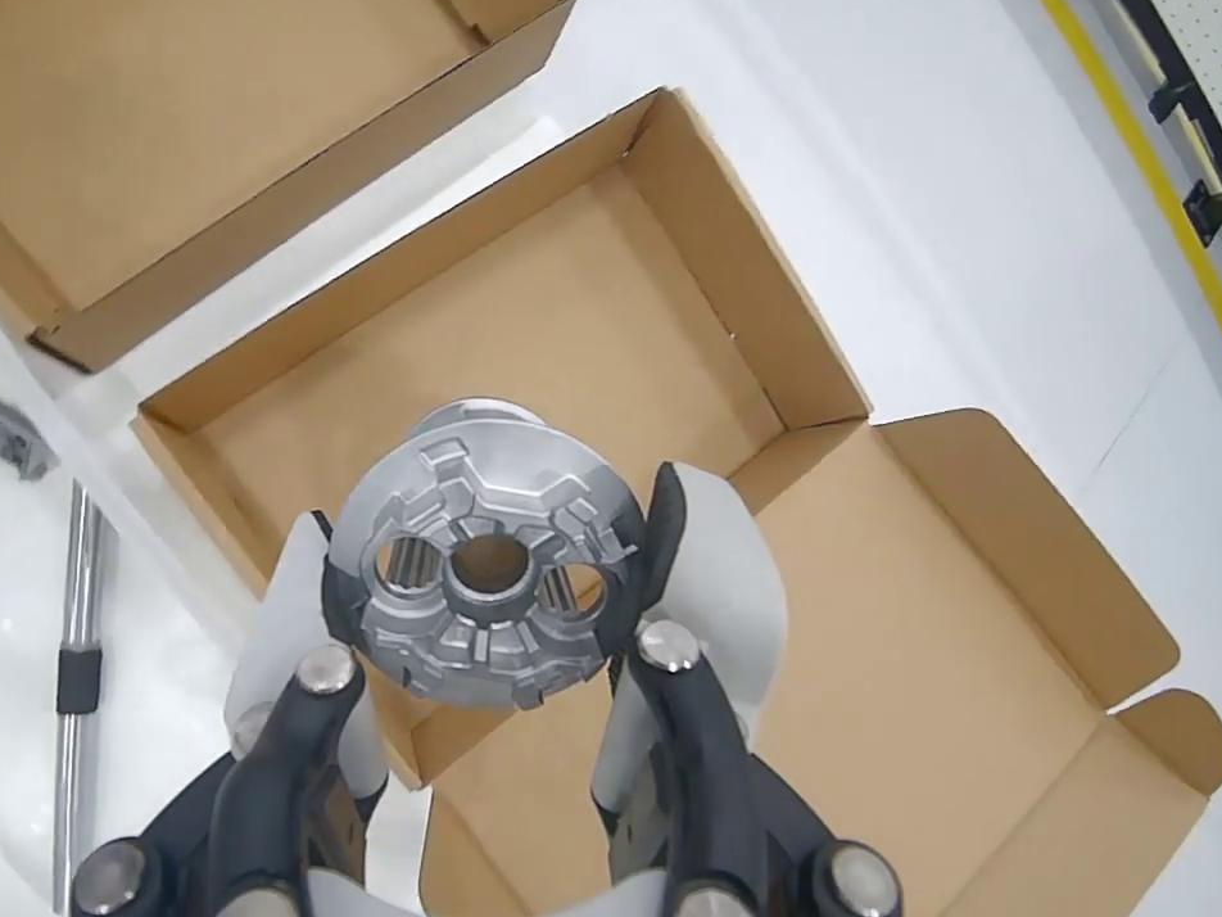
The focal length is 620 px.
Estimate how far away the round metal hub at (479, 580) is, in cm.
11.3
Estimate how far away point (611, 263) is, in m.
0.38
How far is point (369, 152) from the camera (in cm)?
30.7
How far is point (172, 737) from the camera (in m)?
0.31
